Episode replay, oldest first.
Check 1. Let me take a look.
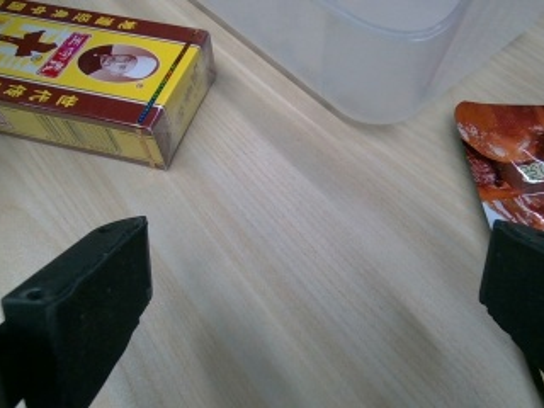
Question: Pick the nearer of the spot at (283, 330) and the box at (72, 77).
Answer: The spot at (283, 330).

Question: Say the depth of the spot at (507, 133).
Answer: 0.151 m.

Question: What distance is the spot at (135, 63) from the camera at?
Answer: 0.145 m.

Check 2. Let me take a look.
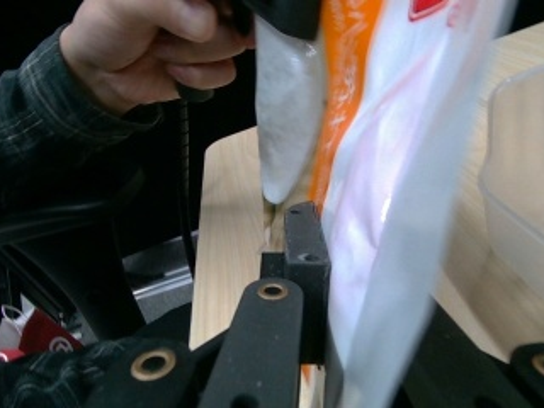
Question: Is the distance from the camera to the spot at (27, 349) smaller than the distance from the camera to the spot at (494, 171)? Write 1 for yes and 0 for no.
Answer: 0

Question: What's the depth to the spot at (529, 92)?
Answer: 0.177 m.

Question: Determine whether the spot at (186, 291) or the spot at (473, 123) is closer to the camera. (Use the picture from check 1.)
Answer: The spot at (186, 291).

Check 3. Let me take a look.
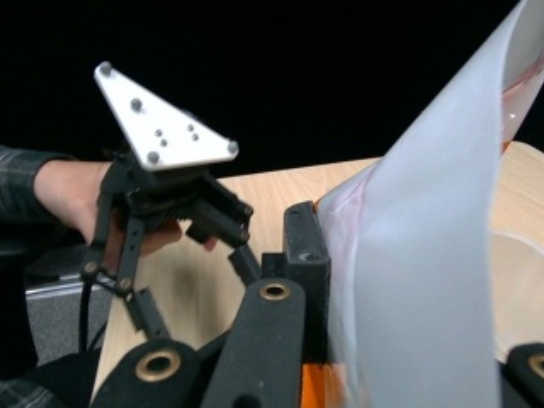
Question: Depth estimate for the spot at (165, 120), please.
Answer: 0.221 m.

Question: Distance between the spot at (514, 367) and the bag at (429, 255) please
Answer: 0.022 m.

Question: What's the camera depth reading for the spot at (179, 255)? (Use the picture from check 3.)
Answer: 0.393 m.

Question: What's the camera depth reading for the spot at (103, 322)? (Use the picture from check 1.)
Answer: 0.068 m.

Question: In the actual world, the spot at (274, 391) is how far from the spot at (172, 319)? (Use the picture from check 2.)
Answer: 0.318 m.

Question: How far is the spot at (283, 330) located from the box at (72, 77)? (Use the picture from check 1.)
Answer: 0.121 m.

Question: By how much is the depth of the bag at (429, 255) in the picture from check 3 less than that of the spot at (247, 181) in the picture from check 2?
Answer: 0.312 m.

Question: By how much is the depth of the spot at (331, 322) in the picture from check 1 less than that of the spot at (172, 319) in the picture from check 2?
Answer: 0.226 m.

